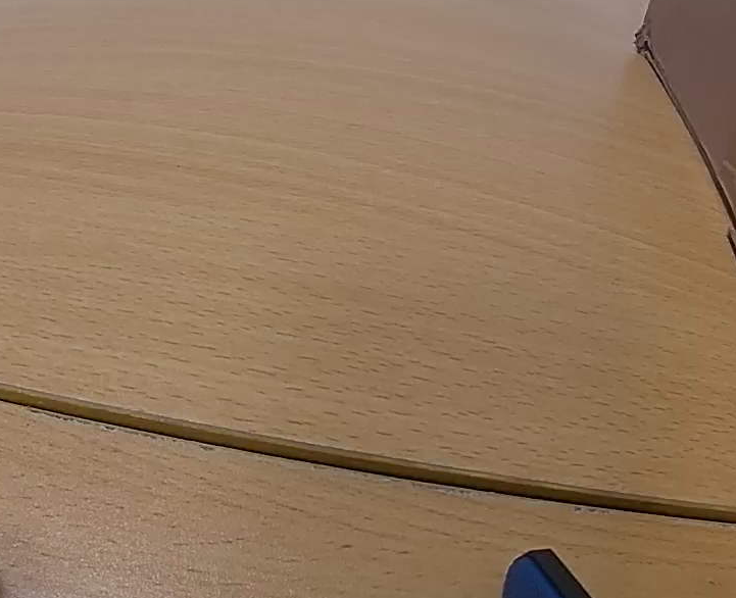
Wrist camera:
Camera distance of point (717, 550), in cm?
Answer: 13.0 centimeters.
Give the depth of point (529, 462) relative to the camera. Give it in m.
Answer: 0.138 meters.
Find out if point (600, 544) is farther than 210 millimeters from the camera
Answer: No.
